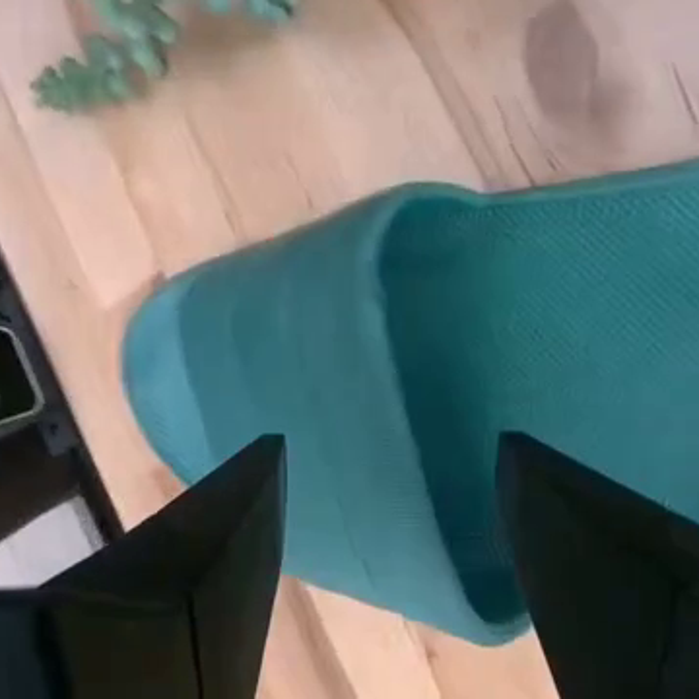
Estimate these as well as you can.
What side-to-side motion aligns the claw with the teal slide?
(A) left by 6.8 centimeters
(B) right by 6.8 centimeters
Answer: (B) right by 6.8 centimeters
How far back from the lens is the teal slide?
(A) 25.3 centimeters
(B) 14.6 centimeters
(C) 76.7 centimeters
(D) 44.1 centimeters
Answer: (B) 14.6 centimeters
Find the gripper-frame vertical offset from the pointing axis to the teal slide.
Answer: up by 1.2 centimeters
